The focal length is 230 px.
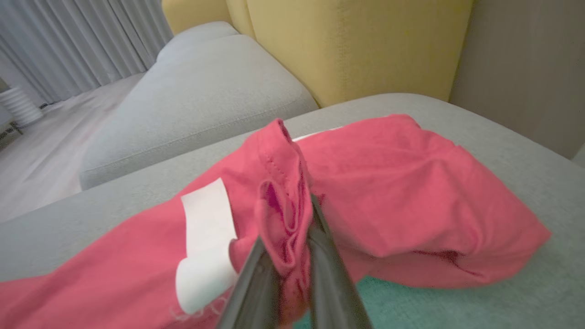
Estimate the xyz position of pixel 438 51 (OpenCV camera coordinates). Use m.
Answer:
(0.290, -0.262, 0.439)

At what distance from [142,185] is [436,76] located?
583 millimetres

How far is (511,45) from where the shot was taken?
388 mm

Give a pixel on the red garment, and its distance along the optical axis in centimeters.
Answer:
(388, 196), 14.2 centimeters

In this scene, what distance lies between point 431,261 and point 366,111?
0.259 metres

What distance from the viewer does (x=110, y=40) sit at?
8.600 feet

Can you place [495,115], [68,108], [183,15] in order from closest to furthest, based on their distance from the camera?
[495,115]
[183,15]
[68,108]

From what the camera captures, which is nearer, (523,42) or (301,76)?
(523,42)

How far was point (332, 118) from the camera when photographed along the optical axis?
33.0 centimetres

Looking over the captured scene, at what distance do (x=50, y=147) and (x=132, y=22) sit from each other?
1940 millimetres

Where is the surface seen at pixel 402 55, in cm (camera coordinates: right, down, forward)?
(21.0, -24.4, 42.3)

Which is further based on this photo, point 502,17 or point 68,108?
point 68,108

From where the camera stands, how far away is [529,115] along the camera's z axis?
40.2 centimetres

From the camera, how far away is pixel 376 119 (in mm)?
220

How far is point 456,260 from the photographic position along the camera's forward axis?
0.123 meters

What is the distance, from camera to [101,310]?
10.0 cm

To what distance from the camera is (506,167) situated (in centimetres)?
20.3

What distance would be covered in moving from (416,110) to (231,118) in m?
0.343
